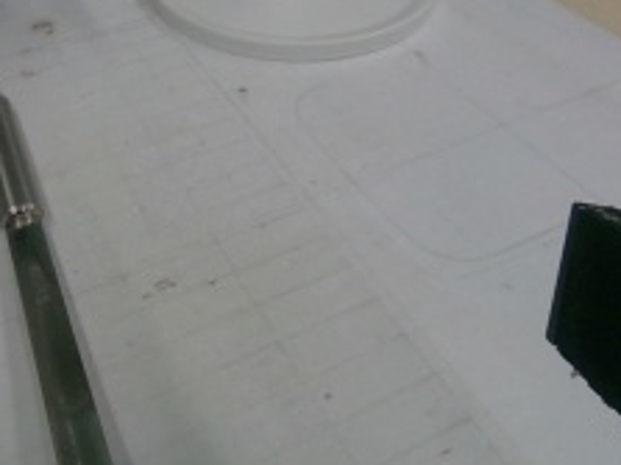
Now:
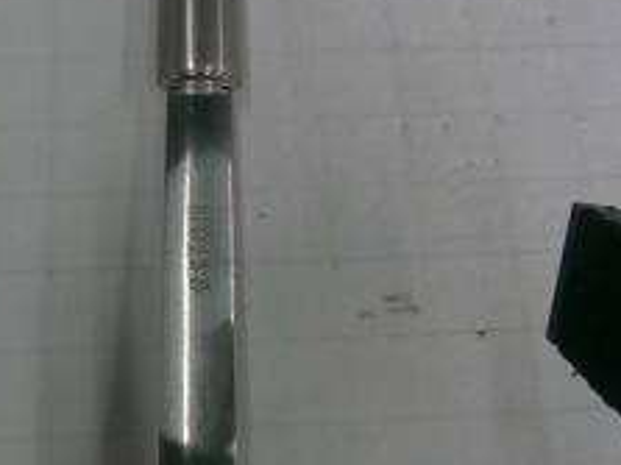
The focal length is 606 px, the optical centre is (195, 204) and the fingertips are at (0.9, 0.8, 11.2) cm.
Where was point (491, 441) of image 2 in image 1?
[235, 328]
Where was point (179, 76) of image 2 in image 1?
[9, 216]
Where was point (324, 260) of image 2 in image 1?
[116, 279]
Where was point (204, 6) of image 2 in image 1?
[11, 175]
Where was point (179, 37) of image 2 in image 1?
[3, 195]
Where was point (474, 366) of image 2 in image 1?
[213, 298]
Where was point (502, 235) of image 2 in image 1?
[208, 236]
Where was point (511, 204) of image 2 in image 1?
[208, 222]
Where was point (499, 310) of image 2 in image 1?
[217, 268]
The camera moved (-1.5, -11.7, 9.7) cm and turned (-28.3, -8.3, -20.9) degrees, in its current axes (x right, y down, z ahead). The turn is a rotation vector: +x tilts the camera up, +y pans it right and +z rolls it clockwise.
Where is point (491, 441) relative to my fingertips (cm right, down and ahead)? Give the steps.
In image 1: (235, 328)
Lens distortion: small
Corrected for the turn = (235, 328) rotated by (28.3, 8.3, 20.9) degrees = (333, 51)
Disparity in y = 51 - 441 = -390 px
Pixels from centre = 51 - 204 = -153 px
Depth = (focal length × move down - pixels from centre × move ahead) / disparity = (606 × (-11.7) - (-153) × 9.7) / (-390) = (-7090.2 - (-1484.1)) / (-390) = -5606.1 / (-390) = 14.4 cm
Right of the camera = (x - centre x) × depth / focal length = (491 - 195) × 14.4 / 606 = 7.0 cm
Down from the camera = (y - centre y) × depth / focal length = (441 - 204) × 14.4 / 606 = 5.6 cm
From the fingertips = (right, down, depth) - fingertips = (7.0, 5.6, 14.4) - (0.9, 0.8, 11.2) = (6.1, 4.8, 3.2) cm
Is that point where the fingertips would close? no
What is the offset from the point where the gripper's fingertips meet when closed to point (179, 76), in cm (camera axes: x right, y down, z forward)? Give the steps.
In image 1: (9, 216)
Lens distortion: small
Corrected for the turn = (9, 216) rotated by (28.3, 8.3, 20.9) degrees = (149, -158)
Disparity in y = -158 - 76 = -234 px
Pixels from centre = -158 - 204 = -362 px
Depth = (focal length × move down - pixels from centre × move ahead) / disparity = (606 × (-11.7) - (-362) × 9.7) / (-234) = (-7090.2 - (-3511.4)) / (-234) = -3578.8 / (-234) = 15.3 cm
Right of the camera = (x - centre x) × depth / focal length = (179 - 195) × 15.3 / 606 = -0.4 cm
Down from the camera = (y - centre y) × depth / focal length = (76 - 204) × 15.3 / 606 = -3.2 cm
From the fingertips = (right, down, depth) - fingertips = (-0.4, -3.2, 15.3) - (0.9, 0.8, 11.2) = (-1.3, -4.0, 4.1) cm
Is that point where the fingertips would close? no
